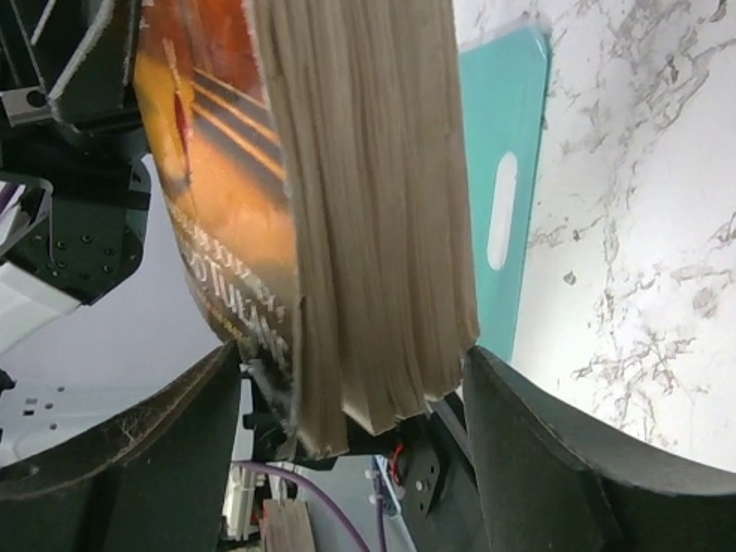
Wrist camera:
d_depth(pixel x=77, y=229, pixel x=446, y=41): 199 millimetres
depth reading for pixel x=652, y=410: 279 millimetres
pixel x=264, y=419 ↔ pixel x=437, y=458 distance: 144 millimetres
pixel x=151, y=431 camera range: 90 millimetres
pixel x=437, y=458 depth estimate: 469 millimetres
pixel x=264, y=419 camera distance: 479 millimetres
